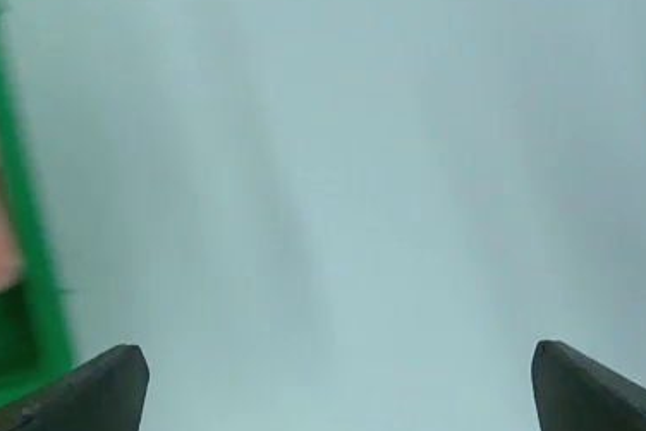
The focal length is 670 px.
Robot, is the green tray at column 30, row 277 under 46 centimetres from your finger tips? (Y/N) Y
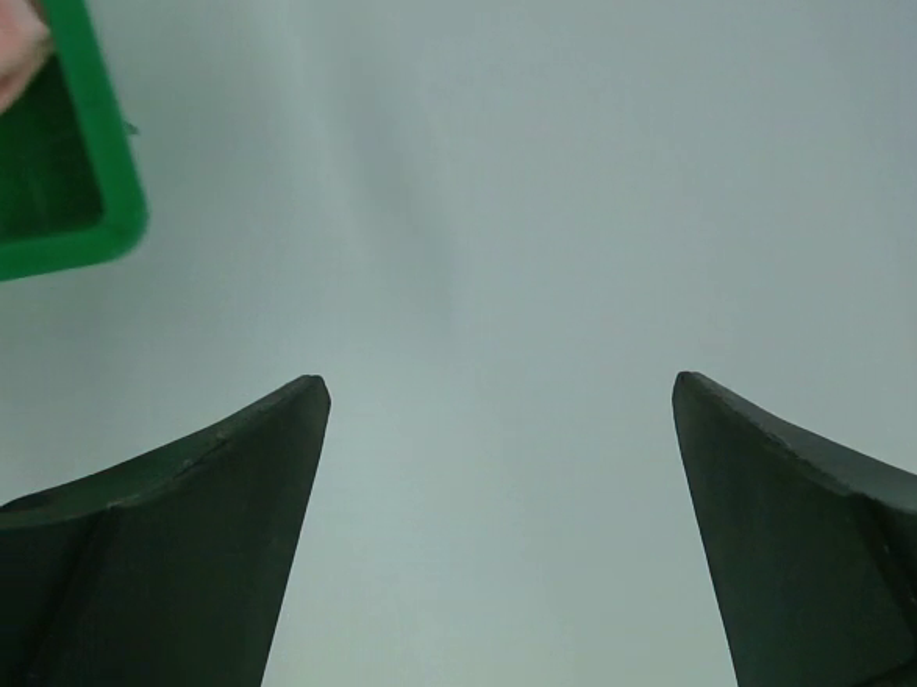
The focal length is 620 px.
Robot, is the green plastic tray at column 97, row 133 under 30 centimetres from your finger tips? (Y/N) Y
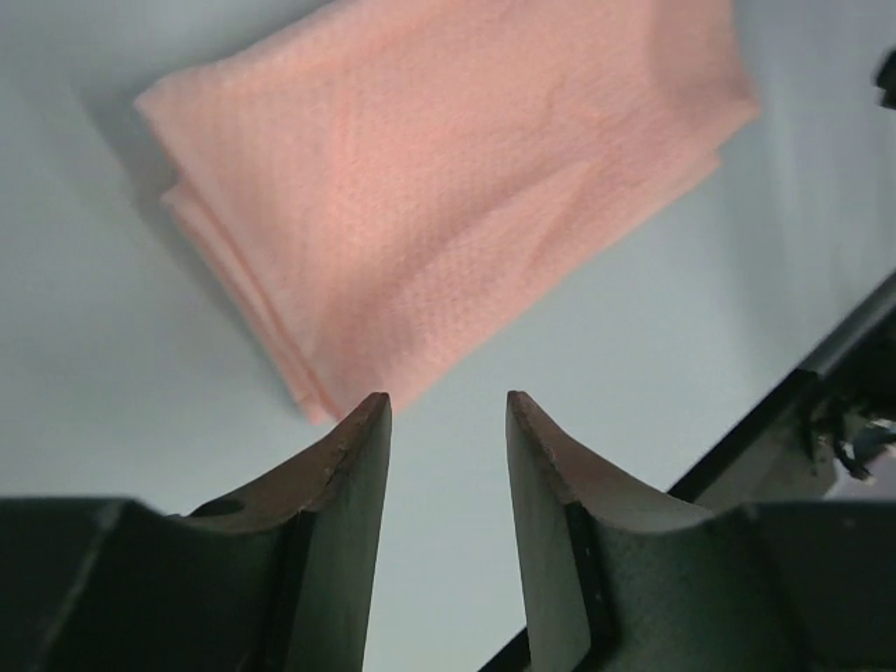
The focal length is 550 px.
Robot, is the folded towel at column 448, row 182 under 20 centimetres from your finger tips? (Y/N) Y
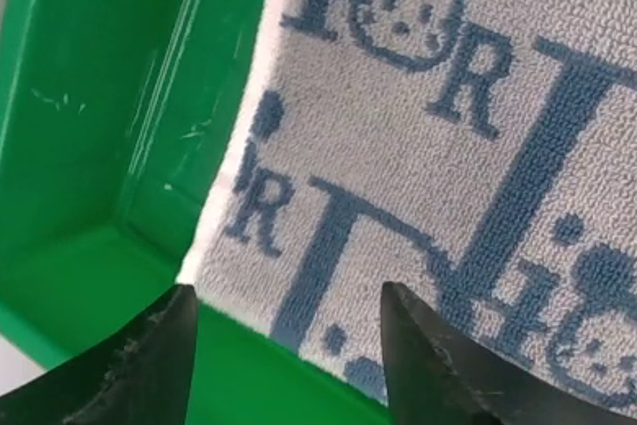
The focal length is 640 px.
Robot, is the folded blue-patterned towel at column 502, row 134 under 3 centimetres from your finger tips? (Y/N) N
